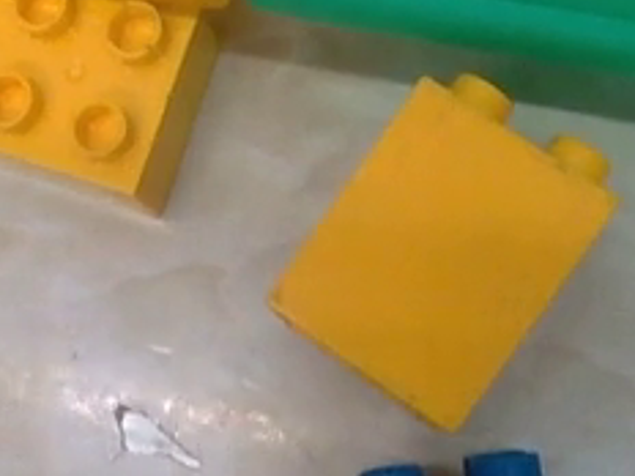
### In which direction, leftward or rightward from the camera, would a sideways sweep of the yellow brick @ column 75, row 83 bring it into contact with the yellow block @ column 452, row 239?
rightward

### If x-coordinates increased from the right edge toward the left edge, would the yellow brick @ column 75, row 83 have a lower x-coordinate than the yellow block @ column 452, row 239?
no

